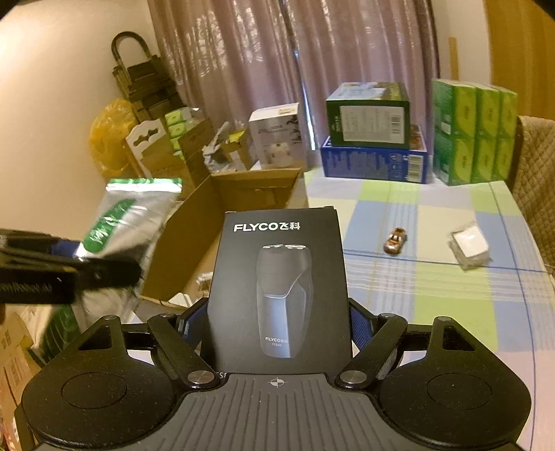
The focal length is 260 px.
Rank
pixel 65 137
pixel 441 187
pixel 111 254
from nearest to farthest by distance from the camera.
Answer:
pixel 111 254 → pixel 441 187 → pixel 65 137

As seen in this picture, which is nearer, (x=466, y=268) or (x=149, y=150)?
(x=466, y=268)

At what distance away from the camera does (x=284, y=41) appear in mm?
1217

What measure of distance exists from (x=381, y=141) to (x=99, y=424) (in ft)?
2.17

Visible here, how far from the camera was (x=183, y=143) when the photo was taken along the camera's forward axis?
1189mm

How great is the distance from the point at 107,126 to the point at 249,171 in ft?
4.25

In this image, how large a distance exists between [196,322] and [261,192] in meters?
0.45

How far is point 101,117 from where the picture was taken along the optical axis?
3.969 feet

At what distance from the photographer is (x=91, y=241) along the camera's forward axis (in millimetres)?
146

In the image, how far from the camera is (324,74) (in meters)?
1.35

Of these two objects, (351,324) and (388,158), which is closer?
(351,324)

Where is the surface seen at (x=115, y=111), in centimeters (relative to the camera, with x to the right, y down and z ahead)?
(-100.9, -79.9, 124.2)

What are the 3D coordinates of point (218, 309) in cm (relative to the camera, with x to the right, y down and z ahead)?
(-2.9, 3.5, 12.4)

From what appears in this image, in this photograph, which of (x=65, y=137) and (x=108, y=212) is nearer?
(x=108, y=212)

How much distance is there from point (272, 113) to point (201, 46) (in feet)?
4.51

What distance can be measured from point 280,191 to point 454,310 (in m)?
0.40

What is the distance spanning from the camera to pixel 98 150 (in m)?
1.26

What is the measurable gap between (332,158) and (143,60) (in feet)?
6.17

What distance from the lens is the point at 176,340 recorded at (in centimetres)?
7.4

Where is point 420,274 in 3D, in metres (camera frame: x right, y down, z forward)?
(0.248, 0.059, 0.397)

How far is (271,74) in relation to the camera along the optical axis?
1.44 meters

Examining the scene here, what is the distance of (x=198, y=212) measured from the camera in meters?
0.52

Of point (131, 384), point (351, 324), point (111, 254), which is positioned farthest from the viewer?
point (111, 254)
